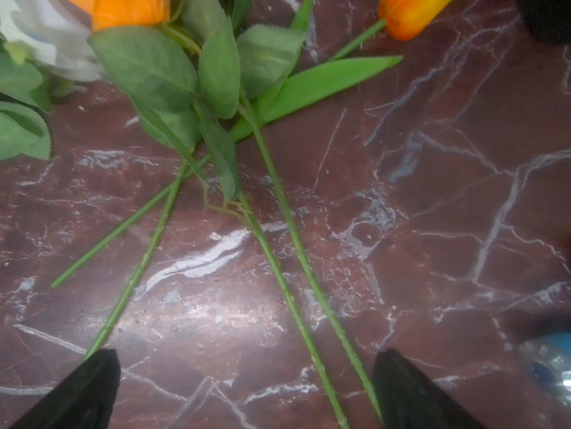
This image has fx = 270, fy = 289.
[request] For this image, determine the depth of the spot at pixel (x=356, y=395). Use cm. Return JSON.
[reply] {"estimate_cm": 22.9}
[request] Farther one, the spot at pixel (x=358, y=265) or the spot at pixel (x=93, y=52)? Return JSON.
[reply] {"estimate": "spot at pixel (x=358, y=265)"}
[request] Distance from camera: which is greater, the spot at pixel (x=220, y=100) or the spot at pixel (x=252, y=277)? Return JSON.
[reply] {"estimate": "spot at pixel (x=252, y=277)"}
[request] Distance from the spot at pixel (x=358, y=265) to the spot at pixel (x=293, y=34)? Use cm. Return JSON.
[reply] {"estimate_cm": 15.5}
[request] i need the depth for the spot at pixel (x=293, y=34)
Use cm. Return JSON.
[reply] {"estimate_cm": 16.4}
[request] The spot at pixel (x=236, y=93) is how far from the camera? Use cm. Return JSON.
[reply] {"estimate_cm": 15.7}
